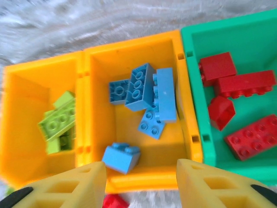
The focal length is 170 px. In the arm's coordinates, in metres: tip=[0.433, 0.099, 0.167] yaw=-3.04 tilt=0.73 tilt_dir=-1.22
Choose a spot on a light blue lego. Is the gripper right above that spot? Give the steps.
Light blue lego: pixel (122, 157)
Where the gripper would land: (164, 156)
Offset right in the image: about -0.040 m
Offset up in the image: about 0.002 m
Image right, in the arm's axes = (cos(yaw), sin(yaw)) = (cos(-3.04), sin(-3.04)) = (-0.995, -0.101)
Image up, in the arm's axes = (-sin(yaw), cos(yaw)) = (0.101, -0.995)
Move = offset right * image right + offset up * image up = -0.040 * (-0.995, -0.101) + 0.002 * (0.101, -0.995) = (0.040, 0.002) m
New position = tip + move = (0.433, 0.099) + (0.040, 0.002) = (0.473, 0.101) m
Length of the move = sqrt(0.040^2 + 0.002^2) = 0.040 m
Lined up (within 0.02 m)? 0.040 >= 0.02, so no
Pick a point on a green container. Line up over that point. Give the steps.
Green container: pixel (208, 39)
Where the gripper would land: (164, 156)
Offset right in the image: about 0.064 m
Offset up in the image: about 0.132 m
Image right, in the arm's axes = (cos(yaw), sin(yaw)) = (cos(-3.04), sin(-3.04)) = (-0.995, -0.101)
Image up, in the arm's axes = (-sin(yaw), cos(yaw)) = (0.101, -0.995)
Move = offset right * image right + offset up * image up = 0.064 * (-0.995, -0.101) + 0.132 * (0.101, -0.995) = (-0.050, -0.138) m
New position = tip + move = (0.433, 0.099) + (-0.050, -0.138) = (0.383, -0.039) m
Length of the move = sqrt((-0.050)^2 + (-0.138)^2) = 0.147 m
Lined up before the move (within 0.02 m)? 0.147 >= 0.02, so no
